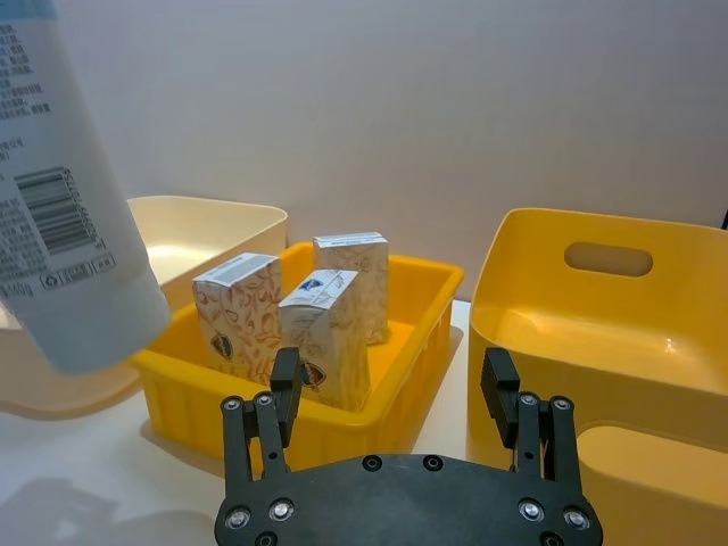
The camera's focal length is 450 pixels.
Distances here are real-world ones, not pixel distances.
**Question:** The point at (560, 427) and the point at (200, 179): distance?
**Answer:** roughly 0.584 m

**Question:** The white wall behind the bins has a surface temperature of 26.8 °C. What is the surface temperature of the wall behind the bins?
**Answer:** 26.8 °C

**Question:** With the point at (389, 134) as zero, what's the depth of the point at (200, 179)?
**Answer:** roughly 0.126 m

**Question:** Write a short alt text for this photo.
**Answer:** A black gripper faces small patterned boxes in a yellow tray, with other plastic bins and a pale bottle nearby.

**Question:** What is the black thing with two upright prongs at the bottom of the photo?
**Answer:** It is a gripper with two fingers.

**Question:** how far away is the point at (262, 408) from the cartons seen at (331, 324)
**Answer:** roughly 0.125 m

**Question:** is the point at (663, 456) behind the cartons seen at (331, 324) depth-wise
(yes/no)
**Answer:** yes

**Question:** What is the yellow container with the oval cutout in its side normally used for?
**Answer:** It is normally used for storing and carrying small items.

